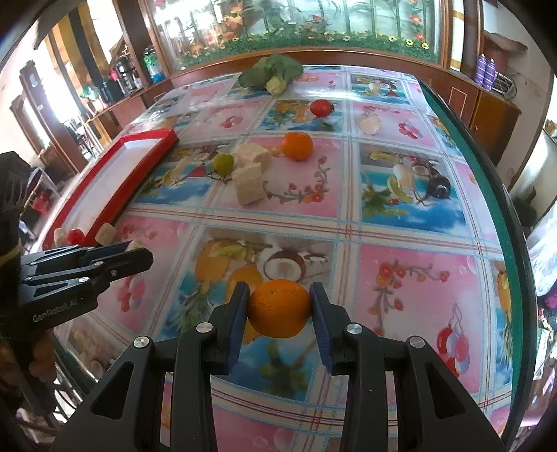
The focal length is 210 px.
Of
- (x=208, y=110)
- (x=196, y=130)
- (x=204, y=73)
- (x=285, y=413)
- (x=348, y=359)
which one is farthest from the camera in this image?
(x=204, y=73)

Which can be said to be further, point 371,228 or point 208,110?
point 208,110

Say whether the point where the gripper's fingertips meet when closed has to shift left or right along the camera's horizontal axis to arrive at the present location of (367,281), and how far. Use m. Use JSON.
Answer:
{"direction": "right", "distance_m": 0.067}

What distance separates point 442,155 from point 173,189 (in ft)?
1.18

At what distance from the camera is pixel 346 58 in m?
0.82

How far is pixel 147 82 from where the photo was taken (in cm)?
105.0

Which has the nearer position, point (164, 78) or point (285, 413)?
point (285, 413)

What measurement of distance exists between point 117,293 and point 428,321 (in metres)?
0.28

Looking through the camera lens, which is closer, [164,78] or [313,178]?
[313,178]

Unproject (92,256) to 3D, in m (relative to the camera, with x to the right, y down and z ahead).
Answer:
(-0.150, 0.020, 0.126)

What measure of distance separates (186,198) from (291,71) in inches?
13.32

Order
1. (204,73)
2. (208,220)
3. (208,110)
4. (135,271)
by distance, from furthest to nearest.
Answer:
(204,73) → (208,110) → (208,220) → (135,271)

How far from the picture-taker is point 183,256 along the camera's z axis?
0.18 metres

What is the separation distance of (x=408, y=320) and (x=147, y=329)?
0.685 ft

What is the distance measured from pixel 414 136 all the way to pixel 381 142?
68mm

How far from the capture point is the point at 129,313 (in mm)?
157

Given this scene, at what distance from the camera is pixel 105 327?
14.9 centimetres

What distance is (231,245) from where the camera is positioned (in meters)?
0.18

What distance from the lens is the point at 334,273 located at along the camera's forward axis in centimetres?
15.6

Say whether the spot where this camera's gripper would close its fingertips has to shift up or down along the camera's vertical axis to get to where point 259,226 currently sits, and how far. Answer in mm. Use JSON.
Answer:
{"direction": "up", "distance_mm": 42}

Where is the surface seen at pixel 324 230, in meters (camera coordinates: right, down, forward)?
(0.041, -0.001, 0.178)

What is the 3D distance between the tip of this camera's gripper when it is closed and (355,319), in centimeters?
5.9

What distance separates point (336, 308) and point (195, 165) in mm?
253

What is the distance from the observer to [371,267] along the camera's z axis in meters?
0.15

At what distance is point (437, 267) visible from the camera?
14.0 centimetres

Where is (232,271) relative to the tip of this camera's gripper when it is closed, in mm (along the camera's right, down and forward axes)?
(-37, -5, 40)

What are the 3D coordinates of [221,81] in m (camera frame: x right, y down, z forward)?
(-0.153, -0.417, 0.470)
